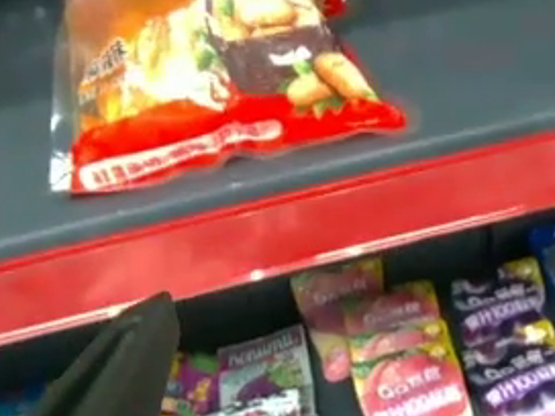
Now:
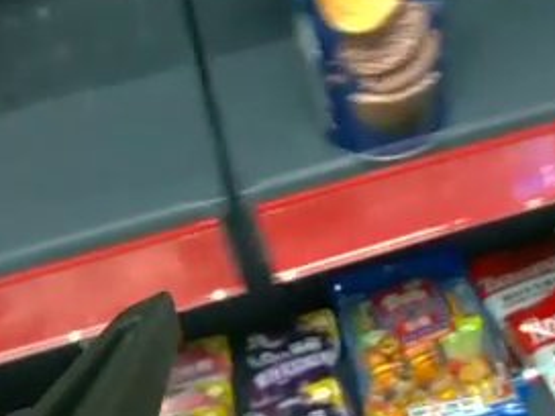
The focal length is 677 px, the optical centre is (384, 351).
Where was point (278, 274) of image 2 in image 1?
out of view
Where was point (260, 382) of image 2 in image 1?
[471, 324]
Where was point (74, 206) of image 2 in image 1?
[544, 89]
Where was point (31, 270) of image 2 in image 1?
[532, 137]
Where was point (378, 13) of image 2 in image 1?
out of view
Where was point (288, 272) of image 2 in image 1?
out of view
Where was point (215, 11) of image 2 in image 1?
out of view
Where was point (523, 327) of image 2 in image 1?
out of view
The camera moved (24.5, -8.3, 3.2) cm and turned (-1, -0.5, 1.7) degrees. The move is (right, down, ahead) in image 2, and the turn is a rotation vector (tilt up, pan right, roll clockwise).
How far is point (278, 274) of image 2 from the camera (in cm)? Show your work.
In image 1: out of view, so can't triangulate
Depth ≈ 34.4 cm
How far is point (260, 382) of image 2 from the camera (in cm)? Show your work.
In image 1: (471, 324)
Lens distortion: small
Corrected for the turn = (471, 324) rotated by (1, 0.5, -1.7) degrees = (476, 309)
Parallax in x = 476 − 260 = 216 px
Pixels from centre = 476 − 384 = 92 px
Depth = (focal length × move right − pixels from centre × move ahead) / parallax = (677 × 24.5 − 92 × 3.2) / 216 = (16586.5 − 294.4) / 216 = 16292.1 / 216 = 75.4 cm
